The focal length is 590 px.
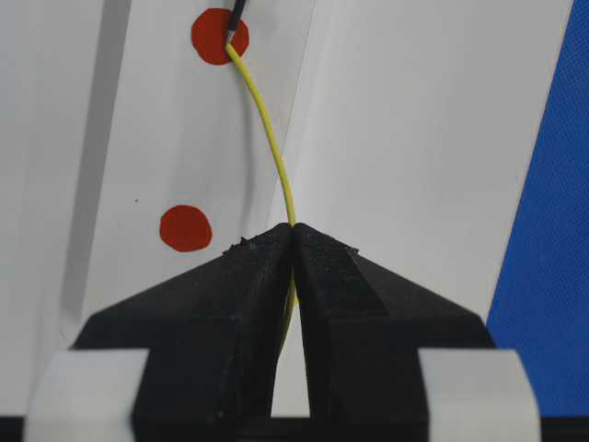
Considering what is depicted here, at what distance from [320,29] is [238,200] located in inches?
2.56

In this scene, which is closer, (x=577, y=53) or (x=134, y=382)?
(x=134, y=382)

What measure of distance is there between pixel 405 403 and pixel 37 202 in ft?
0.568

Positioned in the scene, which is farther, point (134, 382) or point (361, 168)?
point (361, 168)

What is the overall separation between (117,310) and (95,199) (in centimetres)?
12.4

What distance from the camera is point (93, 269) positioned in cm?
19.3

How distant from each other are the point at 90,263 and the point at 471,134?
14.0 centimetres

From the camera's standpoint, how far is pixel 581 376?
0.235m

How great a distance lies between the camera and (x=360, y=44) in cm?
20.2

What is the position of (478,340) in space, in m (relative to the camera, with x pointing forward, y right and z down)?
(0.072, 0.024, 0.015)

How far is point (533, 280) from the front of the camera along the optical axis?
229 millimetres

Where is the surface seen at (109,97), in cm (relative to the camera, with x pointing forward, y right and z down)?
(18.7, -5.6, -3.9)

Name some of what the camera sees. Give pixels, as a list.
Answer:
- solder (268, 129)

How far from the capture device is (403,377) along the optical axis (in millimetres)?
68

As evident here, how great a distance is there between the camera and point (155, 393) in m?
0.064

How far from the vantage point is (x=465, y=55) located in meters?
0.205

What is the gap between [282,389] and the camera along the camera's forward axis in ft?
0.725
